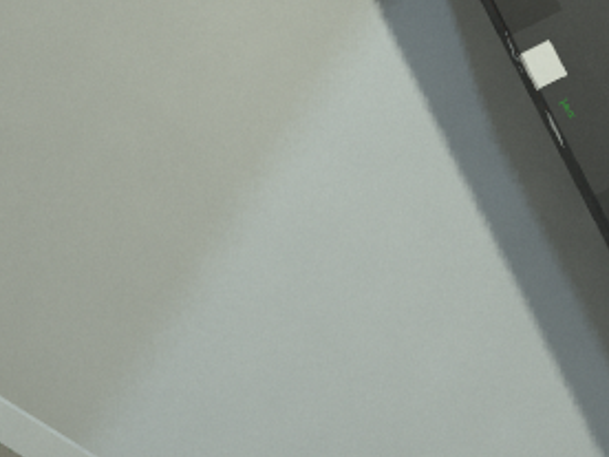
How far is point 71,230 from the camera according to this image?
0.62 m

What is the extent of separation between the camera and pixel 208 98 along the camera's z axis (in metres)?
0.62

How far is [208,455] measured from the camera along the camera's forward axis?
59.4 centimetres

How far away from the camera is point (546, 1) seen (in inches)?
22.20

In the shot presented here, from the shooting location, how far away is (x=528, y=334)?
1.920 feet
